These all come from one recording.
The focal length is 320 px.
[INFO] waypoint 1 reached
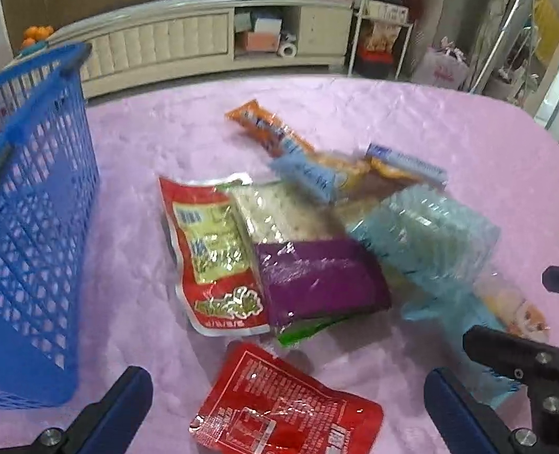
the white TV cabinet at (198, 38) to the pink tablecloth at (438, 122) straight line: 1286 millimetres.
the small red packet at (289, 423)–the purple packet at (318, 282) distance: 76 millimetres.
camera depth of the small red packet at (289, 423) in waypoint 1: 135 millimetres.
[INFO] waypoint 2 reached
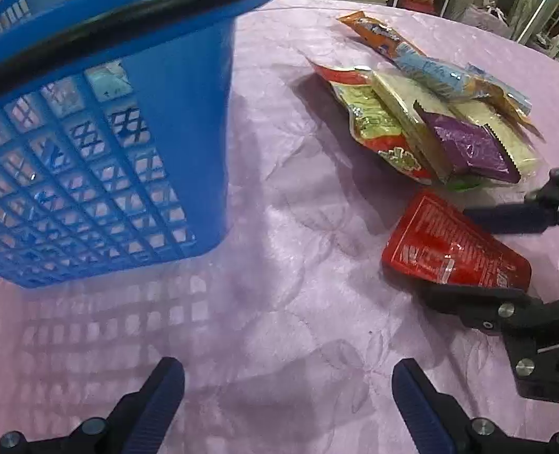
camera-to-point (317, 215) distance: 173 millimetres.
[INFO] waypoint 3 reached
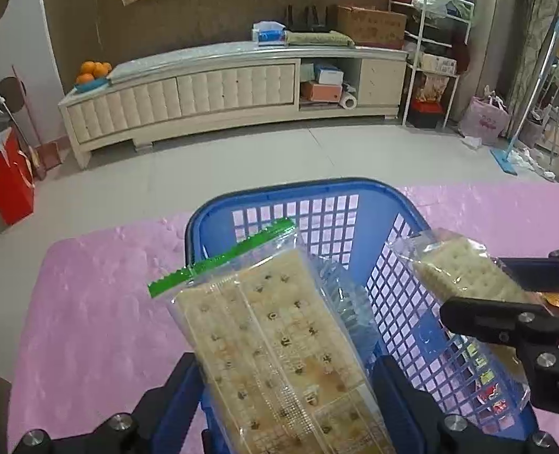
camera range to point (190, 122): 1419 millimetres.
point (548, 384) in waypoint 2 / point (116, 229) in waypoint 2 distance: 176 millimetres.
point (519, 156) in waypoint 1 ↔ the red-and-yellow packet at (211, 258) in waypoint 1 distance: 427 millimetres.
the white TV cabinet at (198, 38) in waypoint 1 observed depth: 1261 millimetres.
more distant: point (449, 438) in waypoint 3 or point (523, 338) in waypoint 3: Point (523, 338) in waypoint 3.
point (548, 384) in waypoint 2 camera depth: 68 millimetres.
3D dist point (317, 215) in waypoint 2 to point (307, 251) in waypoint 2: 23 millimetres.
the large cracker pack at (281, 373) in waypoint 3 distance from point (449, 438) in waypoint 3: 63 millimetres.
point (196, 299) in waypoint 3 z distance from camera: 120 millimetres.
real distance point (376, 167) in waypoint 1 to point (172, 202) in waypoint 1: 151 millimetres.
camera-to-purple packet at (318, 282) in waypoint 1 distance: 169 millimetres.
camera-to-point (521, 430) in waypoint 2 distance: 109 millimetres.
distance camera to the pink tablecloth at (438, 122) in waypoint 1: 373 millimetres.
